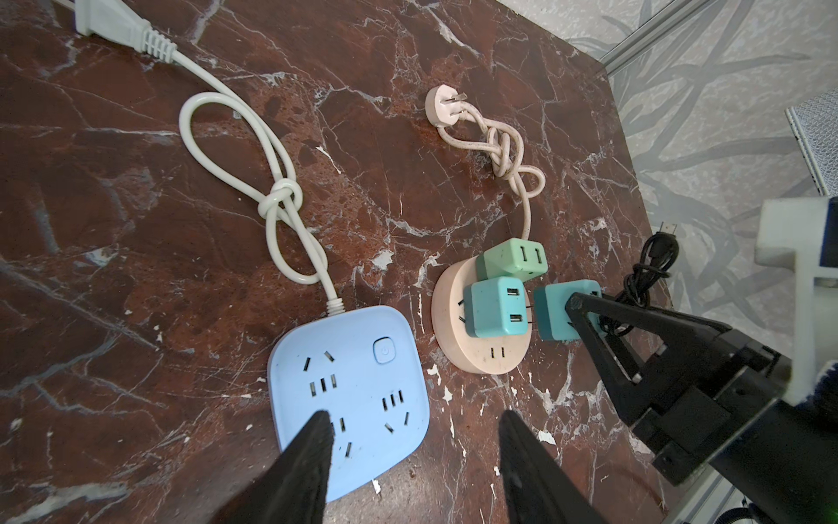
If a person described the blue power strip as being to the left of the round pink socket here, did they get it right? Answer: Yes.
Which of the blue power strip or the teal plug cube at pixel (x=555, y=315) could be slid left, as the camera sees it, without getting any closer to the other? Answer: The blue power strip.
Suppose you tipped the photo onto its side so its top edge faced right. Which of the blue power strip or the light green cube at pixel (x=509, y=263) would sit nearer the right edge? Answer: The light green cube.
